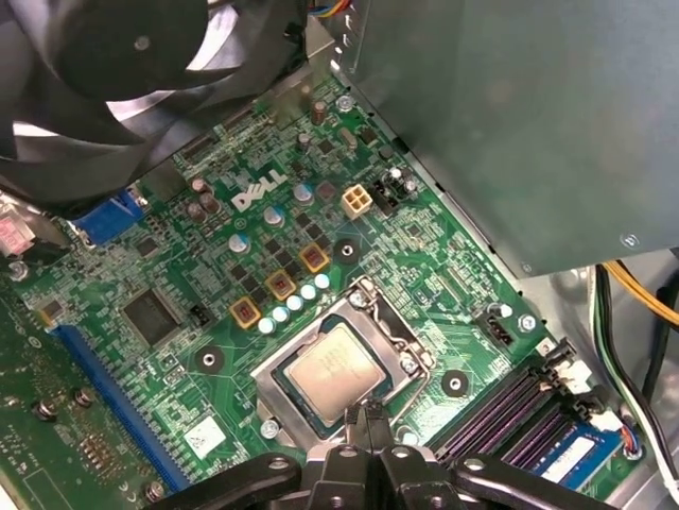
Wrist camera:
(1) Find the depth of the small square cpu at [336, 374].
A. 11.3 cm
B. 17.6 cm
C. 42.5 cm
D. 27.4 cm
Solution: B.
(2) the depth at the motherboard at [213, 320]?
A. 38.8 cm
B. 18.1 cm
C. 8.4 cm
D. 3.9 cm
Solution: B.
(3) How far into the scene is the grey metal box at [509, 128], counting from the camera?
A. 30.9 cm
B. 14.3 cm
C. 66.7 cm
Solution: B.
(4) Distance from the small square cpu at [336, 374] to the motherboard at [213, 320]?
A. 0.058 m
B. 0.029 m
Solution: A.
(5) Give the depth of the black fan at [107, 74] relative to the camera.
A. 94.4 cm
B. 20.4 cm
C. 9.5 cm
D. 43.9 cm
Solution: C.
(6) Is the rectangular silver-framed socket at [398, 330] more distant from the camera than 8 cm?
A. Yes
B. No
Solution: A.
